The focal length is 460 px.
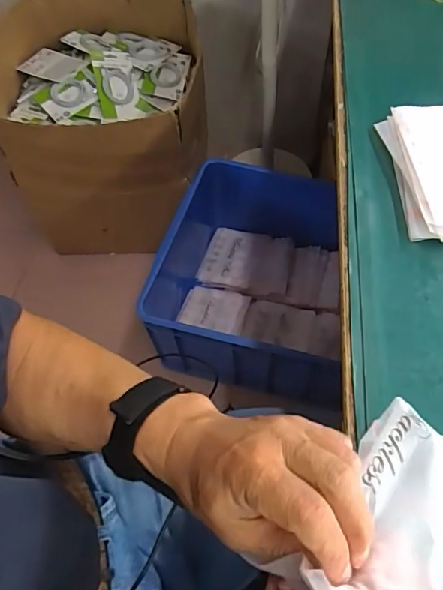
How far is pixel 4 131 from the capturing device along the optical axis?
1.016 m

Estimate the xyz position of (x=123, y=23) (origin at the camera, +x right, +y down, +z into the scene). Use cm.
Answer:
(-25.9, -75.9, 127.1)

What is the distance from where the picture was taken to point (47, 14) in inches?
51.35

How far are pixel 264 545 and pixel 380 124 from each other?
1.531ft

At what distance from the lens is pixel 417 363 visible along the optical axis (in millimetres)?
397

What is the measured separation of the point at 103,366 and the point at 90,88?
3.262ft

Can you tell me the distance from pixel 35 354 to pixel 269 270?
0.989 meters

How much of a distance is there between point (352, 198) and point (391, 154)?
0.272 feet

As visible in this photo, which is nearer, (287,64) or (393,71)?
(393,71)

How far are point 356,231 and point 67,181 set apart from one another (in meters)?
0.843

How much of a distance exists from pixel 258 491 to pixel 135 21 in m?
1.336

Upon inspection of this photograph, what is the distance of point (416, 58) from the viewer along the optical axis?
2.302 ft

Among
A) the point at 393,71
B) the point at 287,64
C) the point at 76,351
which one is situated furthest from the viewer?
the point at 287,64

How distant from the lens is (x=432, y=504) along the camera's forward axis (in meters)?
0.269

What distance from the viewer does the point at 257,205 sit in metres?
1.278

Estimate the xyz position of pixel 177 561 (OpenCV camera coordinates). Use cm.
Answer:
(-3.6, 25.5, 48.1)

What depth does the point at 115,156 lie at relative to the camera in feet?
3.355

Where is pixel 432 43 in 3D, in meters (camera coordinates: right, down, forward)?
(0.348, -0.415, 0.688)

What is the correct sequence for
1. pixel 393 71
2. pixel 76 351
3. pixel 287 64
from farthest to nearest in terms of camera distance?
pixel 287 64, pixel 393 71, pixel 76 351

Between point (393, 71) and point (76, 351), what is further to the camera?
point (393, 71)

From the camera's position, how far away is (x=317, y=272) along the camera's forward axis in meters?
1.293

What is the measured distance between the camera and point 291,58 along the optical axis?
1.332 metres
